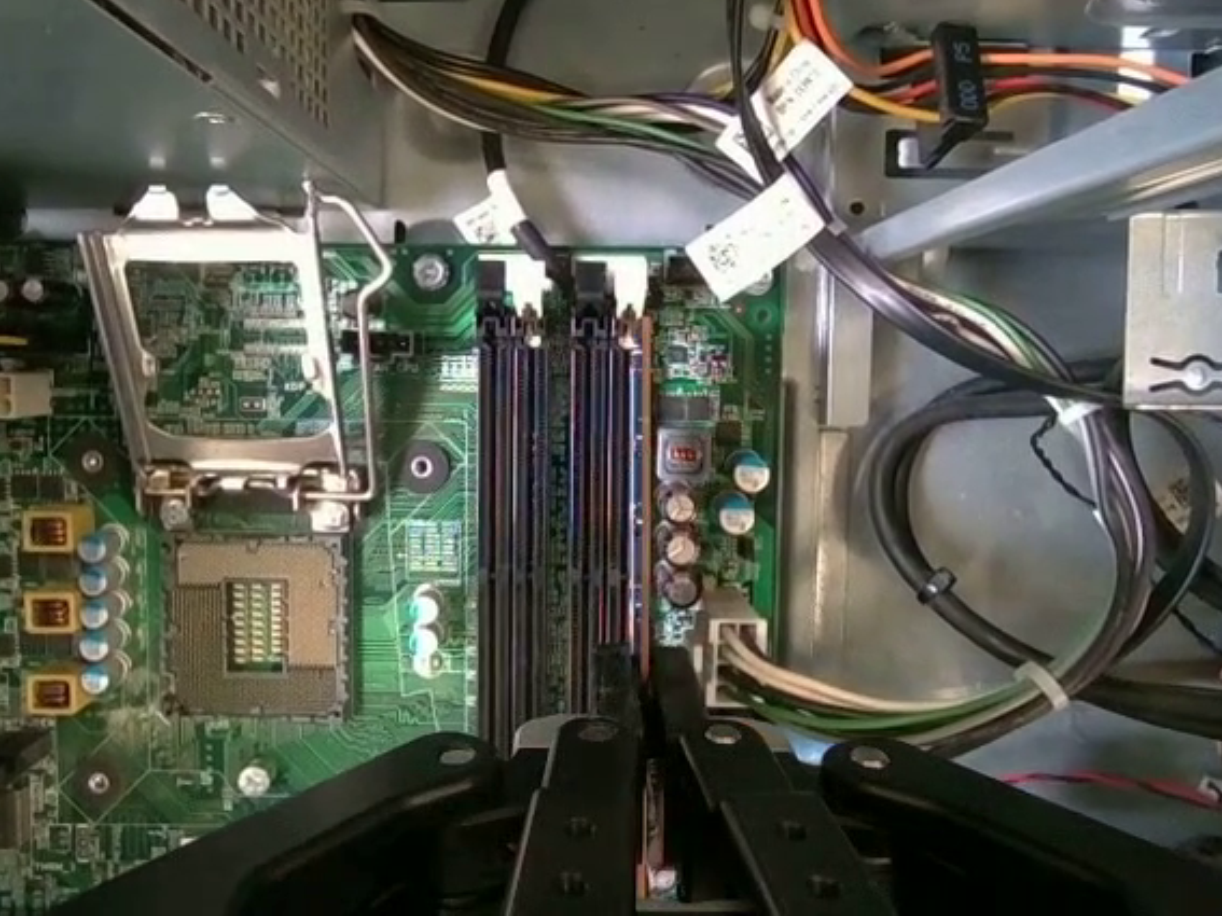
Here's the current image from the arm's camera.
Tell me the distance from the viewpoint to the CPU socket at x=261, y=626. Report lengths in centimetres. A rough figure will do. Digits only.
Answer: 19
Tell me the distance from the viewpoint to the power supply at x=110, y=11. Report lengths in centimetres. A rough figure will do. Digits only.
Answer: 8
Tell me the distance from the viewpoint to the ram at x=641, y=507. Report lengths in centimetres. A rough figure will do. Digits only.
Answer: 19
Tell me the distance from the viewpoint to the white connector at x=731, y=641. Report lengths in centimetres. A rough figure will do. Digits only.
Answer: 17
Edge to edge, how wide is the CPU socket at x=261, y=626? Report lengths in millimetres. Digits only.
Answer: 40
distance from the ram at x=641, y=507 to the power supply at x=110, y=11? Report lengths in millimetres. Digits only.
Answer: 133
